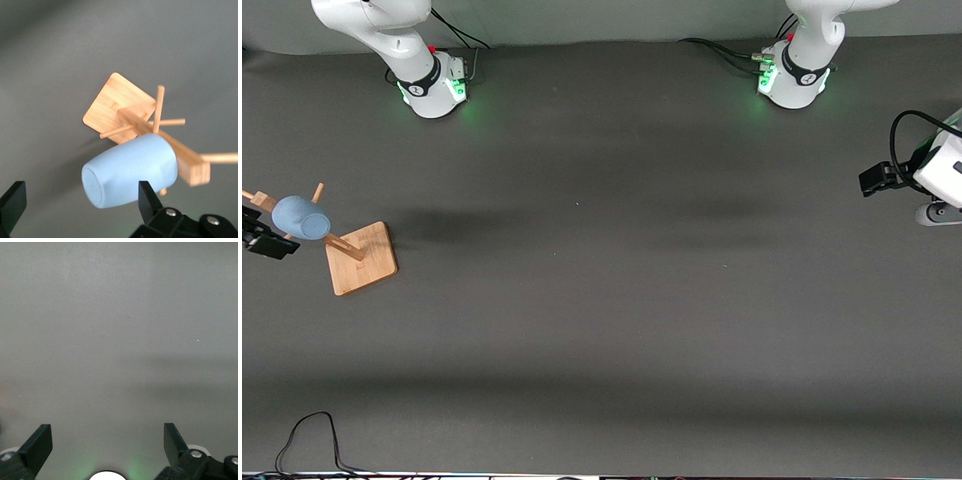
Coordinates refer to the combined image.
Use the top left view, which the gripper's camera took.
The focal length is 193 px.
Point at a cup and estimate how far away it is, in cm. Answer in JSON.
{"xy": [130, 170], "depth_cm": 21.3}
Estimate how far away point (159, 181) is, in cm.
22.6
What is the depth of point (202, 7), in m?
0.486
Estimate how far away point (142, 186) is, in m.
0.138
